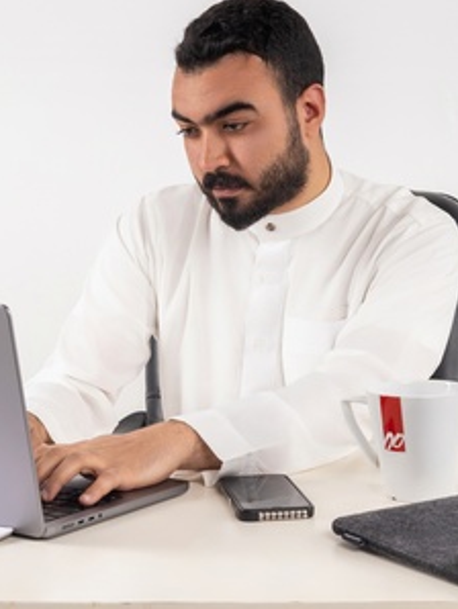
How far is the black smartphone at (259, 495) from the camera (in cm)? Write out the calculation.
Opposite edges: (217, 482), (313, 515)
True span parallel to the image plane: about 11.0 cm
Span in the image = sqrt((313 - 217)^2 + (515 - 482)^2) = 102 px
Focal length: about 1370 px
Depth = focal length * true span / span in the image = 1370 * 11.0 / 102 = 147.7 cm
